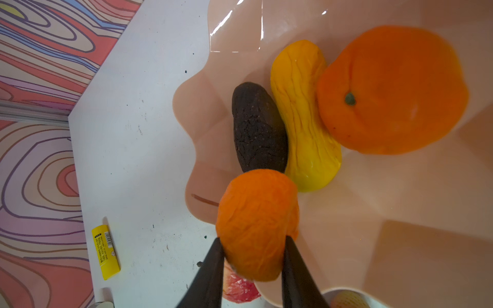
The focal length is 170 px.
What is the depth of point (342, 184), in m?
0.149
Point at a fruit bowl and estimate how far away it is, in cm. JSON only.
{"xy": [396, 239], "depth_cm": 11.4}
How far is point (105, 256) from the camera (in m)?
0.339
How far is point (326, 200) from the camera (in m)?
0.152
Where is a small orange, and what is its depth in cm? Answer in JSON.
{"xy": [392, 94], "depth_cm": 8.4}
